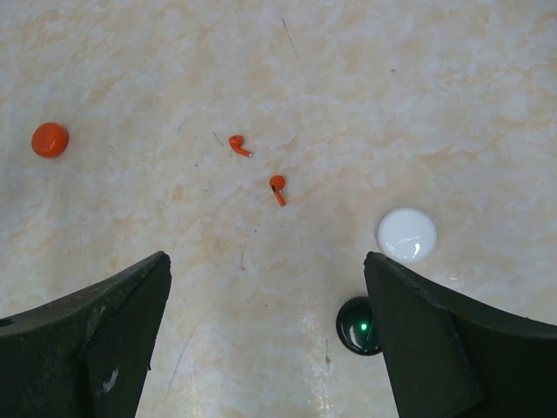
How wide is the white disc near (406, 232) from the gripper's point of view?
Somewhere near 4.8 cm.

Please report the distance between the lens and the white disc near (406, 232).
29.4 cm.

